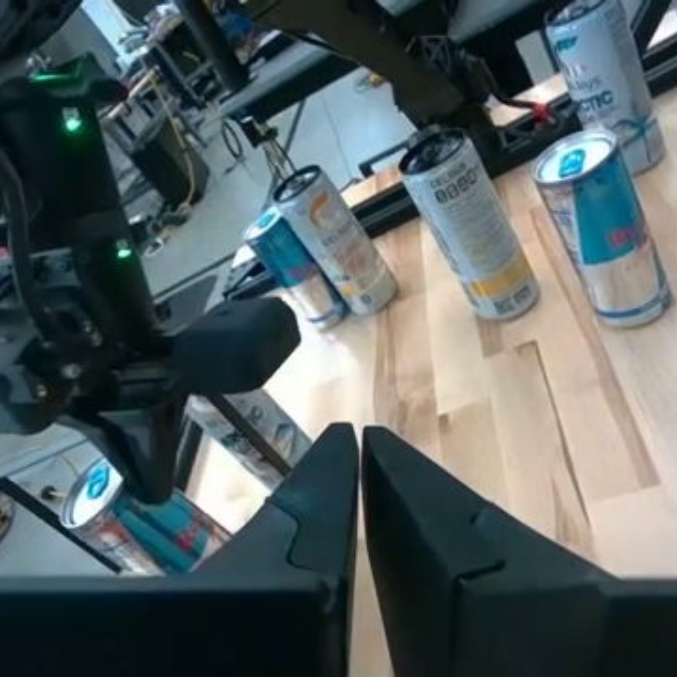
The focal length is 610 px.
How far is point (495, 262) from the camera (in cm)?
47.9
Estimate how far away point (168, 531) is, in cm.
34.6
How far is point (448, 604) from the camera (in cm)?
6.1
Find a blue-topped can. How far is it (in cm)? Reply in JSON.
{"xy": [583, 177], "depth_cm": 36.5}
